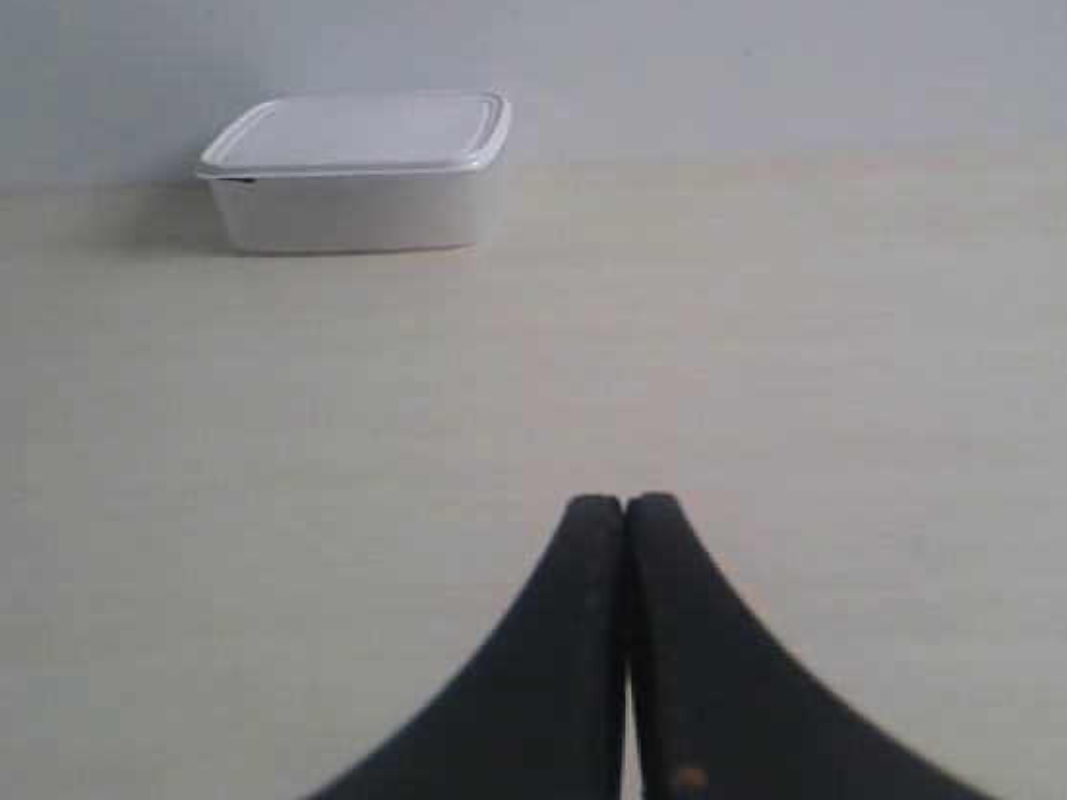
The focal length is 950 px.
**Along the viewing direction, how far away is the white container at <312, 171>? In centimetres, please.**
I'd estimate 59.6 centimetres.

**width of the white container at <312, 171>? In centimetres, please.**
Something like 18.8 centimetres.

